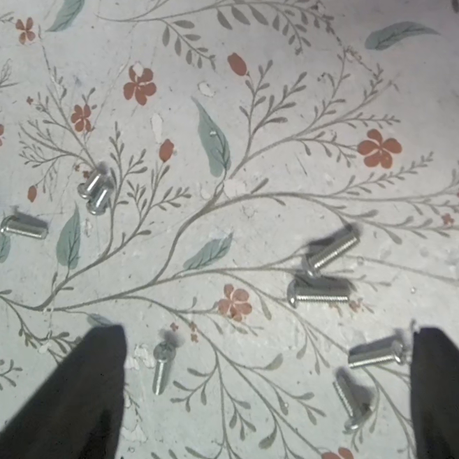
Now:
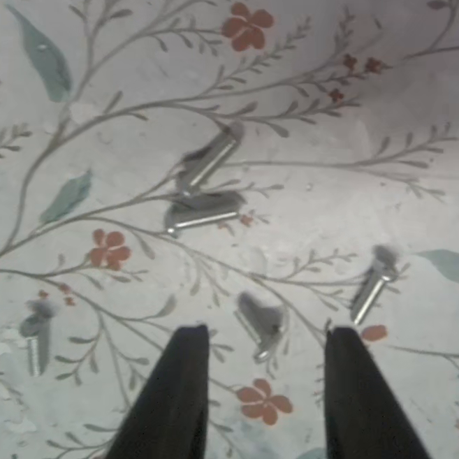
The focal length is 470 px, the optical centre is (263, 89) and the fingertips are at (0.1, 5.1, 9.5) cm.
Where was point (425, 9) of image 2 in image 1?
out of view
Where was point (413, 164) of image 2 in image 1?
out of view
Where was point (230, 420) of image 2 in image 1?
out of view
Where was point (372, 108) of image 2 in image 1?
out of view
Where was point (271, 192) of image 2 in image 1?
[379, 287]
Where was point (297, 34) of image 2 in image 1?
[420, 163]
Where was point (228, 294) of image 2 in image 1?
[329, 365]
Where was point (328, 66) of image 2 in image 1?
[443, 193]
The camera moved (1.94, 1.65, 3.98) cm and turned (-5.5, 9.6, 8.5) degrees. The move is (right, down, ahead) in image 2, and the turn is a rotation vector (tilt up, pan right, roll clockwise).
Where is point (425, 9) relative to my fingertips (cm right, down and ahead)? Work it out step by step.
Same point in image 1: out of view, so can't triangulate
Estimated depth ~ 12.9 cm
Right of the camera ~ 4.5 cm
Down from the camera ~ -2.0 cm
From the fingertips = (right, down, depth) - fingertips = (4.5, -2.0, 12.9) - (0.1, 5.1, 9.5) = (4.4, -7.1, 3.4) cm
Would the fingertips close on that exact spot? no
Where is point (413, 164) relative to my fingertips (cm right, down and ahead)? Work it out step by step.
Same point in image 1: out of view, so can't triangulate
Estimated depth ~ 13.9 cm
Right of the camera = (x - centre x) * depth / focal length = (413 - 263) * 13.9 / 470 = 4.4 cm
Down from the camera = (y - centre y) * depth / focal length = (164 - 89) * 13.9 / 470 = 2.2 cm
From the fingertips = (right, down, depth) - fingertips = (4.4, 2.2, 13.9) - (0.1, 5.1, 9.5) = (4.3, -2.9, 4.4) cm
Would the fingertips close on that exact spot? no
